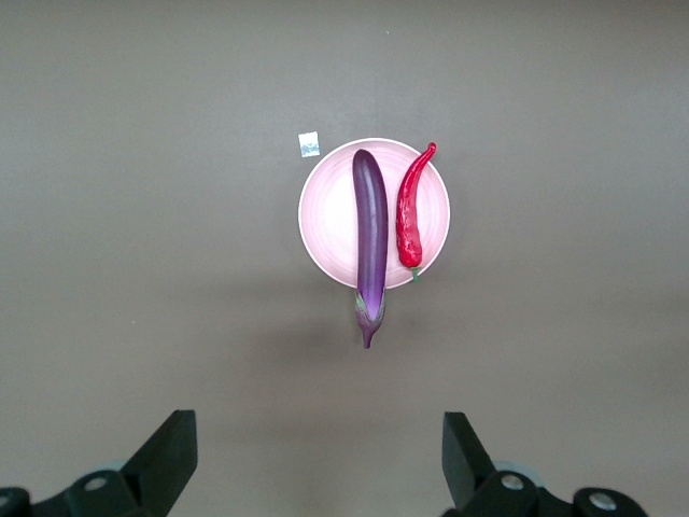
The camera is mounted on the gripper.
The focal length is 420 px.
Q: How far is the spot at pixel 415,26 from where the picture was taken?
A: The depth at the spot at pixel 415,26 is 20.9 inches.
Q: how far the spot at pixel 439,323 from the spot at pixel 657,187
A: distance from the spot at pixel 439,323 to the spot at pixel 657,187 is roughly 13.9 inches
Q: At what distance from the camera does the spot at pixel 145,125 appear?
A: In camera coordinates, the spot at pixel 145,125 has a depth of 21.4 inches.
Q: Give me the range from the camera to the spot at pixel 413,223.
A: The range from the camera to the spot at pixel 413,223 is 21.3 inches.
Q: Could you estimate how far the spot at pixel 439,323 is from the camera?
A: The spot at pixel 439,323 has a depth from the camera of 23.5 inches.
Q: What's the as-the-crow-flies distance from the spot at pixel 205,247 to the spot at pixel 413,223?
A: Measured point to point, the spot at pixel 205,247 and the spot at pixel 413,223 are 11.2 inches apart.
Q: distance from camera to the spot at pixel 380,411?
A: The spot at pixel 380,411 sits 24.4 inches from the camera.
Q: the depth at the spot at pixel 657,187?
A: From the lens, the spot at pixel 657,187 is about 22.5 inches away.
